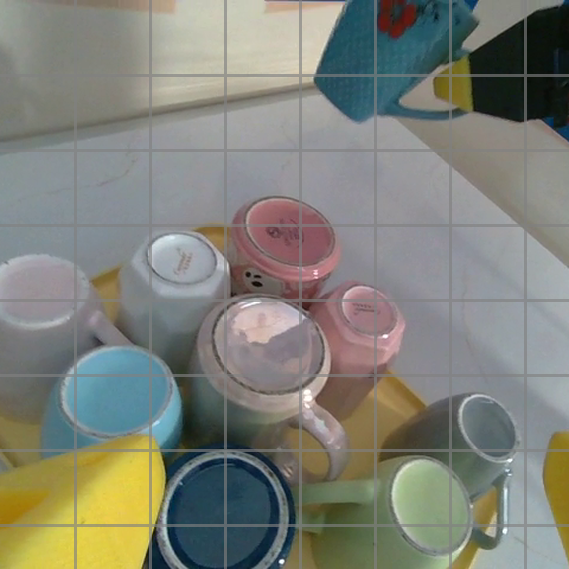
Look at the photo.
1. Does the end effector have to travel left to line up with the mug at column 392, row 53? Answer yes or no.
no
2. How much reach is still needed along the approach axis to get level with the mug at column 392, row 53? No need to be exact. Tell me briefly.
The mug at column 392, row 53: 0.26 m.
